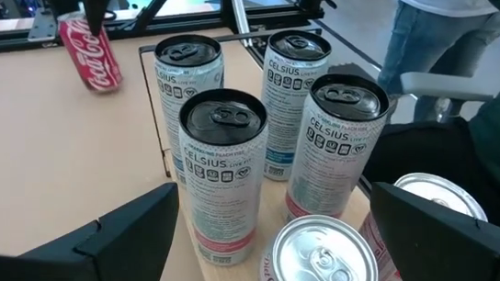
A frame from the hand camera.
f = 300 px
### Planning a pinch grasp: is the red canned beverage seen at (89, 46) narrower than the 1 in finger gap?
no

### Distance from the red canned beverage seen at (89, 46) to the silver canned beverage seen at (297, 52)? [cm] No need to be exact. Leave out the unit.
39

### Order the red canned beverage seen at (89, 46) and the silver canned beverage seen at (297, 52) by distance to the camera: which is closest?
silver canned beverage

